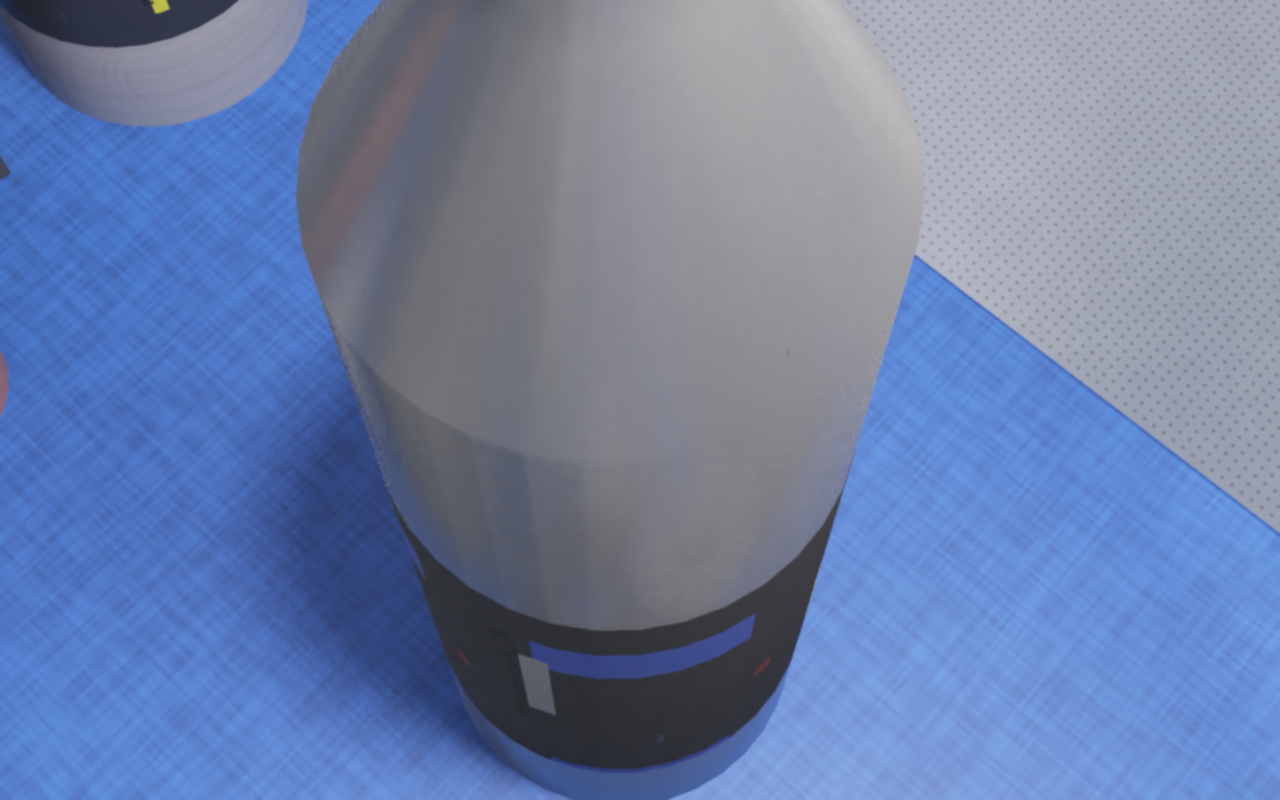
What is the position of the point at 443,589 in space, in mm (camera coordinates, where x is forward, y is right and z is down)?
(326, -36, 35)

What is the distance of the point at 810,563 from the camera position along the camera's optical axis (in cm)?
33.0

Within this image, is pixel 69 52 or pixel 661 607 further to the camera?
pixel 69 52

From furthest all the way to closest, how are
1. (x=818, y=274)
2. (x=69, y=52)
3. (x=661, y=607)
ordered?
(x=69, y=52) → (x=661, y=607) → (x=818, y=274)

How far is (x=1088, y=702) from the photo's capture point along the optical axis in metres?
0.46

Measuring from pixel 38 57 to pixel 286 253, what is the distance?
90mm

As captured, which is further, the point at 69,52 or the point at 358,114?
the point at 69,52

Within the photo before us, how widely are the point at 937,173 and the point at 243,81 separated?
999 mm

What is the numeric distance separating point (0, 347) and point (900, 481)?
9.86 inches

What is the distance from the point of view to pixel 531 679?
1.137 ft

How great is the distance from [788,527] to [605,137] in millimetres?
102

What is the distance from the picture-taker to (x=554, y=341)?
22.2 cm

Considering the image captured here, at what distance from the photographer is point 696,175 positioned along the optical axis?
20.9 centimetres

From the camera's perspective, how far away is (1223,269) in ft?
4.65

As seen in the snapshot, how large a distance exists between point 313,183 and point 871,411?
271 mm

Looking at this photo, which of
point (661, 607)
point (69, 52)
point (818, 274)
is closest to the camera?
point (818, 274)

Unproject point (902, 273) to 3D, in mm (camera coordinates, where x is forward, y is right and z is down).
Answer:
(243, 36, -17)

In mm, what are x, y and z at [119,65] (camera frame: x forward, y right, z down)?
(497, -144, -93)

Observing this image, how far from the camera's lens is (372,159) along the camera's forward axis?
0.23 m

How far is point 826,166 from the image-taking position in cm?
22.3

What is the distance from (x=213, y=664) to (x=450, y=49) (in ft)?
0.95

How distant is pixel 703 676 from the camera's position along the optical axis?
345 millimetres

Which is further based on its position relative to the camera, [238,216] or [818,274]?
[238,216]
